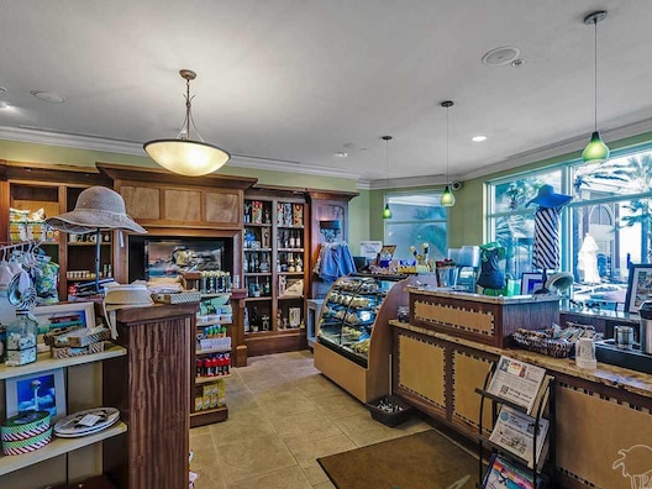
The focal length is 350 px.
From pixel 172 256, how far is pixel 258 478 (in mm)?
3297

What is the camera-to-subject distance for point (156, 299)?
186 centimetres

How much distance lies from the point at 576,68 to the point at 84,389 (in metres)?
4.13

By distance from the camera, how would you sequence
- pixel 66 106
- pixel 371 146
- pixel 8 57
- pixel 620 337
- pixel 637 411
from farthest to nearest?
pixel 371 146 > pixel 66 106 > pixel 8 57 > pixel 620 337 > pixel 637 411

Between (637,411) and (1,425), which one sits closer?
(1,425)

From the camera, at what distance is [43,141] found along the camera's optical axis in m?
4.55

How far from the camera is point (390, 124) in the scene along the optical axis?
424cm

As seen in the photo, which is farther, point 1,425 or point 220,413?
point 220,413

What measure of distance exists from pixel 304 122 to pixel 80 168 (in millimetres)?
2850

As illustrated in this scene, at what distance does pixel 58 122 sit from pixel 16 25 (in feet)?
6.74

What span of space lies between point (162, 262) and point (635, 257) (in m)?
6.05

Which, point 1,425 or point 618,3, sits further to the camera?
point 618,3

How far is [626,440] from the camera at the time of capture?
178 cm

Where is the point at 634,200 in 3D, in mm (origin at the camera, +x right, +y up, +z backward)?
(3782, 537, -4319)

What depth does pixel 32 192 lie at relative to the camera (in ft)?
15.1

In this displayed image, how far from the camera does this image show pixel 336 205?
6.27 meters

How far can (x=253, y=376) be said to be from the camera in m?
4.63

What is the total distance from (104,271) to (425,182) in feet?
18.3

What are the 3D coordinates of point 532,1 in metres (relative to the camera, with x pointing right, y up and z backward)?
(1.26, 1.48, -2.17)

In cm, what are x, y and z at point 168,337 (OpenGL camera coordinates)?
(-79, -47, -177)

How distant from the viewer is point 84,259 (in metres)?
4.75

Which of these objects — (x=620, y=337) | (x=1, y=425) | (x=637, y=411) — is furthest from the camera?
(x=620, y=337)

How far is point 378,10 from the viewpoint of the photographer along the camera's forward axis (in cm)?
225
